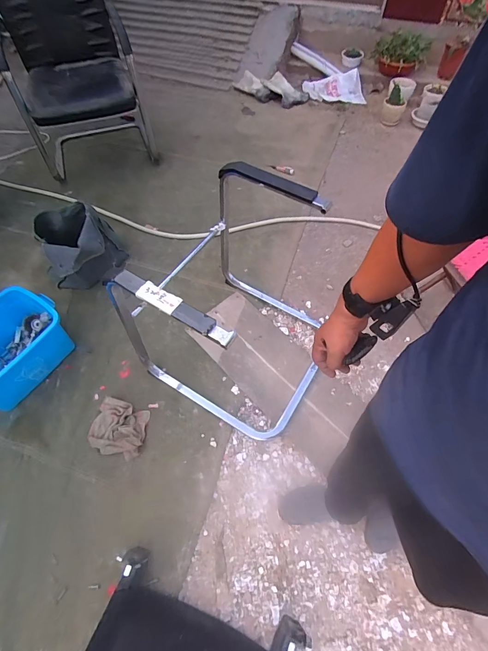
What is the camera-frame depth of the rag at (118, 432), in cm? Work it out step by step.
Edge pixels: (128, 402), (107, 455)
Actual span across the view ≈ 19.7 cm
Span in pixels = √((128 − 107)² + (455 − 402)²) = 57 px
Focal length ≈ 330 px
Depth = focal length × actual span / span in pixels = 330 × 19.7 / 57 = 114.1 cm
